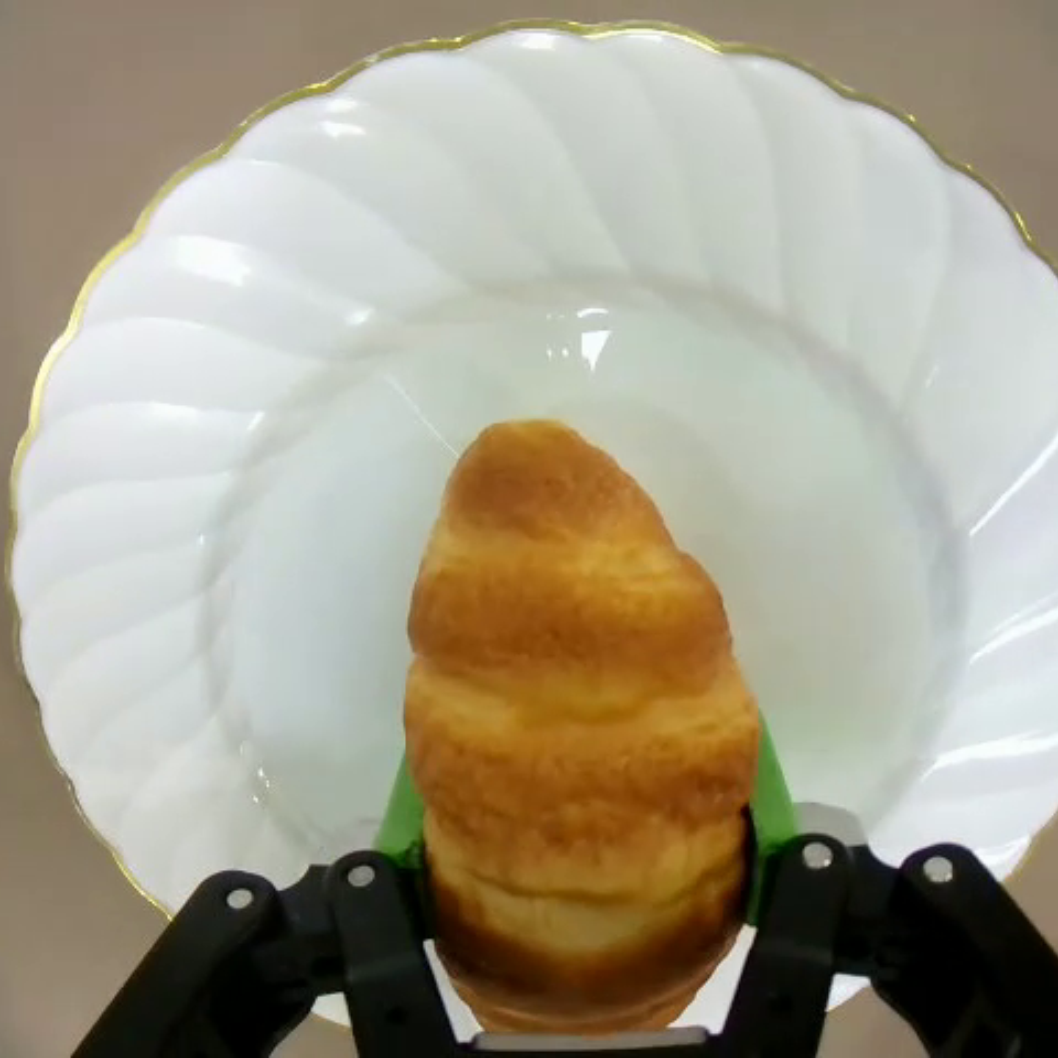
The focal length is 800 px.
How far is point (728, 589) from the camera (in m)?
0.14
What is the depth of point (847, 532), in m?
0.13
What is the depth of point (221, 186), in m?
0.11
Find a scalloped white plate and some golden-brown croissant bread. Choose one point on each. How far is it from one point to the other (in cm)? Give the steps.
Scalloped white plate: pixel (651, 236), depth ≈ 11.5 cm
Golden-brown croissant bread: pixel (583, 710), depth ≈ 10.1 cm
Gap in the image plane ≈ 6.9 cm
Depth gap = 11.5 - 10.1 = 1.4 cm
Total distance = √(gap in the image plane² + depth gap²) = √(6.9² + 1.4²) = 7.0 cm
